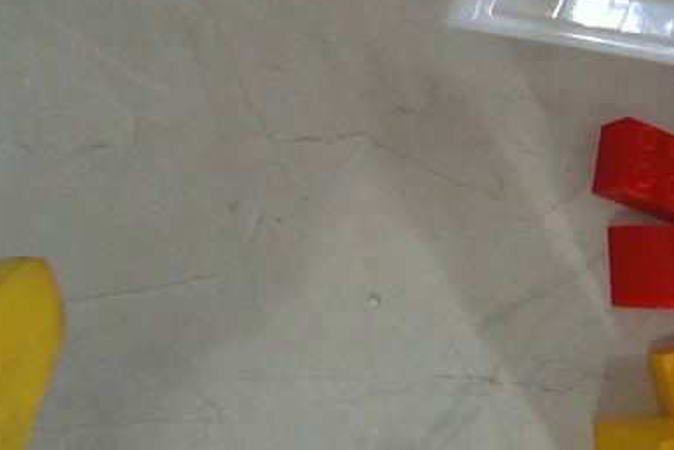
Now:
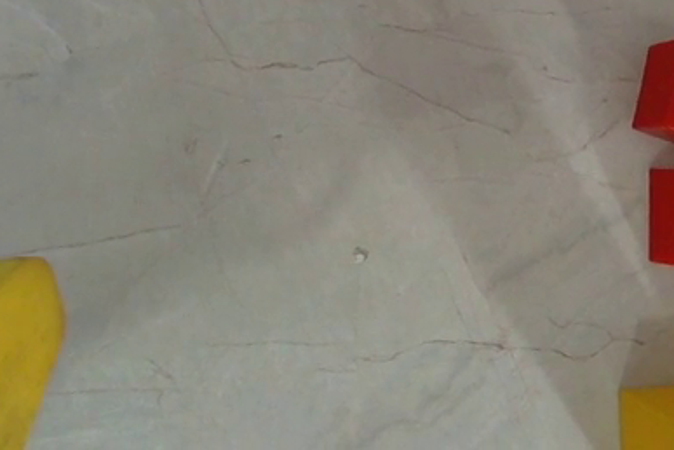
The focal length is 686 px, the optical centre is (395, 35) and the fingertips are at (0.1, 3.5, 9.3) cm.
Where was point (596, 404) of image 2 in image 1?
[575, 433]
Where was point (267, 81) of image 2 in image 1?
[296, 151]
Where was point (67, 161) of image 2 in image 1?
[132, 218]
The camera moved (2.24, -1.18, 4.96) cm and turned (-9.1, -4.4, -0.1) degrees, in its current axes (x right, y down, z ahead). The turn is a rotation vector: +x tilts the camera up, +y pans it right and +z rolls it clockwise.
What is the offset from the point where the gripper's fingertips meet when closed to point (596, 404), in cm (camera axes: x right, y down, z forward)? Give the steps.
Same point in image 1: (575, 433)
Lens distortion: small
With the camera's turn undone = (575, 433) rotated by (9.1, 4.4, 0.1) degrees = (616, 306)
Shift in y = 306 - 404 = -98 px
Pixels from centre = 306 - 35 = 271 px
Depth = (focal length * move down - pixels from centre * move ahead) / shift = (686 * (-1.18) - 271 * 4.96) / (-98) = (-809.48 - 1344.16) / (-98) = -2153.64 / (-98) = 22.0 cm
Right of the camera = (x - centre x) * depth / focal length = (596 - 395) * 22.0 / 686 = 6.4 cm
Down from the camera = (y - centre y) * depth / focal length = (404 - 35) * 22.0 / 686 = 11.8 cm
Offset = (right, down, depth) - fingertips = (6.4, 11.8, 22.0) - (0.1, 3.5, 9.3) = (6.3, 8.3, 12.7) cm
If I closed now, would that point be between the fingertips? no
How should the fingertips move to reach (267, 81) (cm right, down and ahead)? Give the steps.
Same point in image 1: (296, 151)
Lens distortion: small
With the camera's turn undone = (296, 151) rotated by (9.1, 4.4, 0.1) degrees = (350, 40)
Shift in x = 350 - 267 = 83 px
Pixels from centre = 350 - 395 = -45 px
Depth = (focal length * move right - pixels from centre * move ahead) / shift = (686 * 2.24 - (-45) * 4.96) / 83 = (1536.64 - (-223.2)) / 83 = 1759.84 / 83 = 21.2 cm
Right of the camera = (x - centre x) * depth / focal length = (267 - 395) * 21.2 / 686 = -4.0 cm
Down from the camera = (y - centre y) * depth / focal length = (81 - 35) * 21.2 / 686 = 1.4 cm
Offset = (right, down, depth) - fingertips = (-4.0, 1.4, 21.2) - (0.1, 3.5, 9.3) = (-4.1, -2.1, 11.9) cm
If I closed now, would that point be between the fingertips? no
